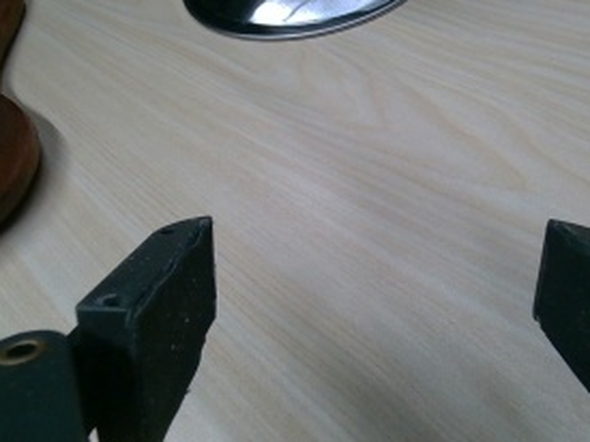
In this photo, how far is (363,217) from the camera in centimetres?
16.0

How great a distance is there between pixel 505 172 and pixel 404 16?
0.105 m

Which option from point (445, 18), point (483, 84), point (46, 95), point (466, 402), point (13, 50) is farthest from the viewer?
point (13, 50)

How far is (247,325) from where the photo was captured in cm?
14.7

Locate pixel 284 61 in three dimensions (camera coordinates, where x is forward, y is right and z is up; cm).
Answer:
(21.8, -0.5, 7.5)

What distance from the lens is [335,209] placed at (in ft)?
0.538

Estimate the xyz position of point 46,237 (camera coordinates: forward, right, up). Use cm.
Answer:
(18.6, -9.5, -0.6)

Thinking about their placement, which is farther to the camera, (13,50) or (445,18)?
(13,50)

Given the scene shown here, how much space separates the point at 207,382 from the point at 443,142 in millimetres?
116

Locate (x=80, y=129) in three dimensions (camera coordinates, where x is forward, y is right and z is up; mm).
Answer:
(219, -97, 42)

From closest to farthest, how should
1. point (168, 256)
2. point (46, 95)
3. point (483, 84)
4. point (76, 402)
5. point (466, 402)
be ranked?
1. point (76, 402)
2. point (168, 256)
3. point (466, 402)
4. point (483, 84)
5. point (46, 95)

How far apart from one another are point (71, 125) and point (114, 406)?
0.621ft

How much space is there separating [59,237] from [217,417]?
0.098m

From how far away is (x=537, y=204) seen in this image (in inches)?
5.82

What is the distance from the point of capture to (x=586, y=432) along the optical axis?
109 millimetres

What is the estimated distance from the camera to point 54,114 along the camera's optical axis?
0.230 m

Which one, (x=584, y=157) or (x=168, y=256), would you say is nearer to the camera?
(x=168, y=256)

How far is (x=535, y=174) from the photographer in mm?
154

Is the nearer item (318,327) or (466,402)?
(466,402)

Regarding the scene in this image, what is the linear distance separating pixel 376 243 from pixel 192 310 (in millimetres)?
86

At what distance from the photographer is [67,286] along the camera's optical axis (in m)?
0.170

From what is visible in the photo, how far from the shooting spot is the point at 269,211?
6.69 inches

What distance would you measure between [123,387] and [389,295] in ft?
0.308
